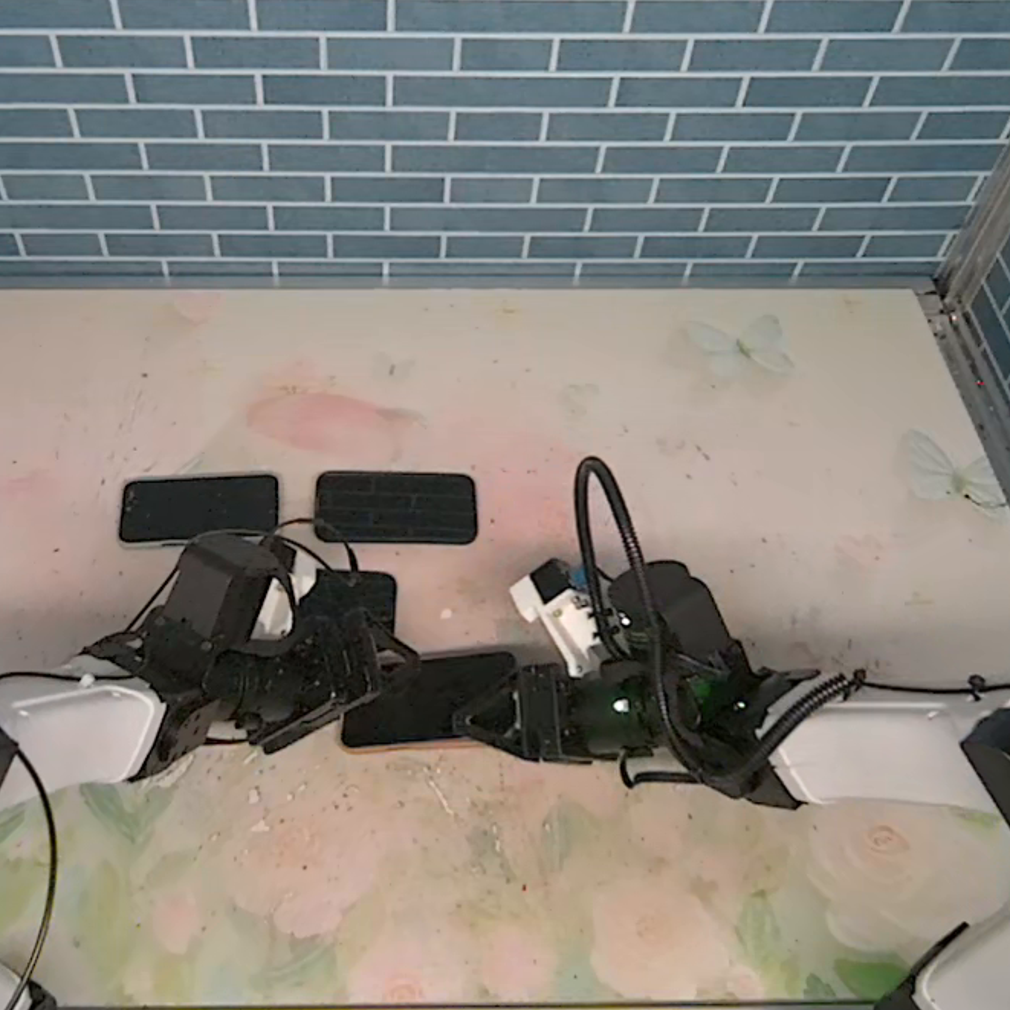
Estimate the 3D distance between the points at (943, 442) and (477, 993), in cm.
69.7
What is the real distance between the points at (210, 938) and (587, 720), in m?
0.32
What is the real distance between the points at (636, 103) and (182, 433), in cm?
54.9
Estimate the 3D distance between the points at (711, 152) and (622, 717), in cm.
61.1
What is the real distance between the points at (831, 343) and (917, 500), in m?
0.21
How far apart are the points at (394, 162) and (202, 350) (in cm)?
28.0
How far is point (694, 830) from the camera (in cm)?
86.4
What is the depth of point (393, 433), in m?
1.11
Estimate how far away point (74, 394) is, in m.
1.14
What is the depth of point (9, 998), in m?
0.63
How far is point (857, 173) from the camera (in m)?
1.17
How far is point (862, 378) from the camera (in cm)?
117.5
